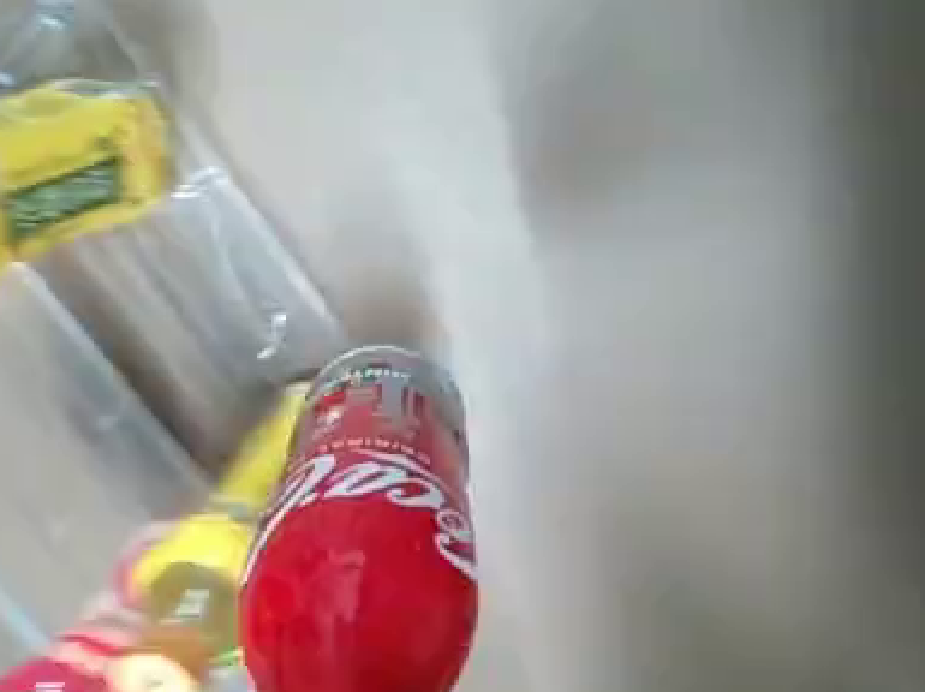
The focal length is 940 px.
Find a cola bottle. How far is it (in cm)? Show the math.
Pixel: (356, 621)
Opposite edges: (242, 655), (466, 659)
Size in the image = √((466 − 242)² + (659 − 655)²) = 224 px
Real size ≈ 4.2 cm
Depth = focal length × real size / size in the image = 940 × 4.2 / 224 = 17.6 cm
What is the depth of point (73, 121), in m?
0.387
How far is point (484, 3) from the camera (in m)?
0.396
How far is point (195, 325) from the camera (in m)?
0.503
